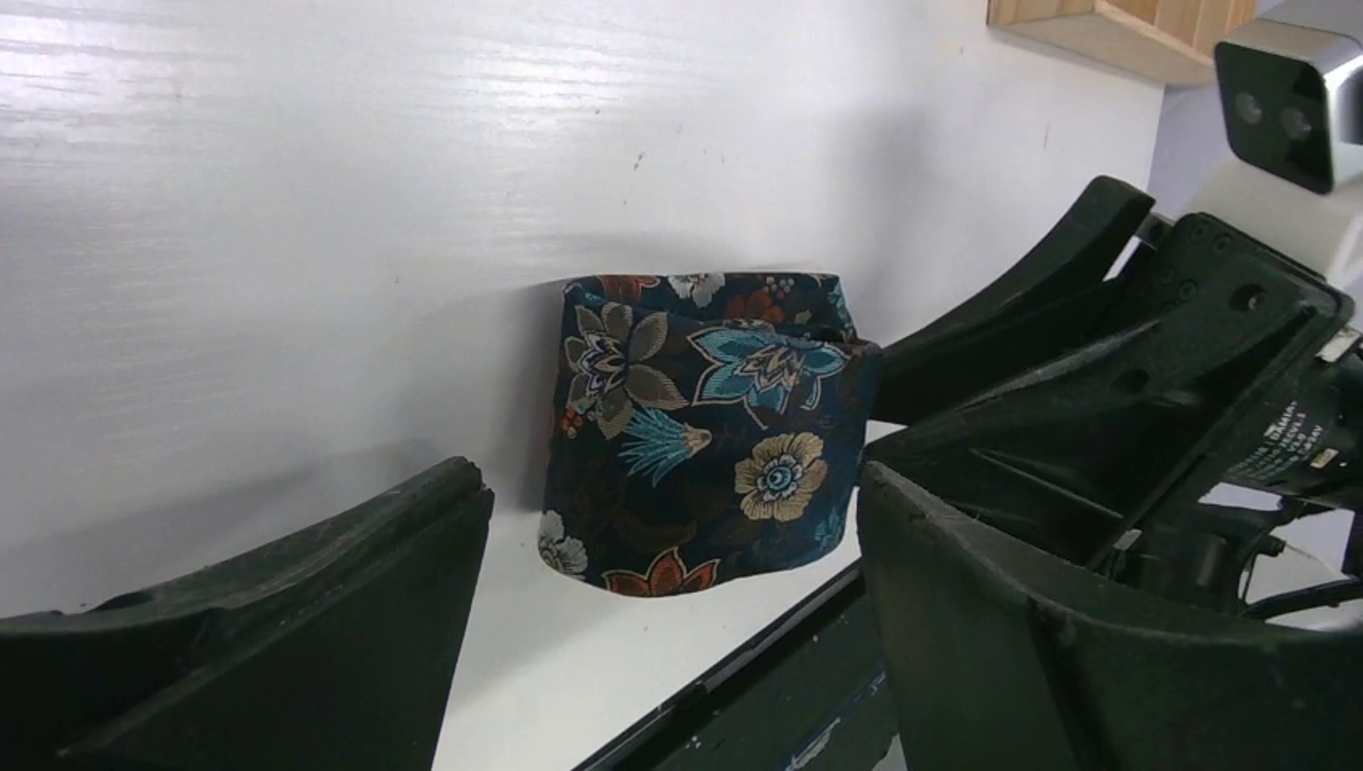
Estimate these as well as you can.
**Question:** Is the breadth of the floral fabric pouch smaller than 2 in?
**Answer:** no

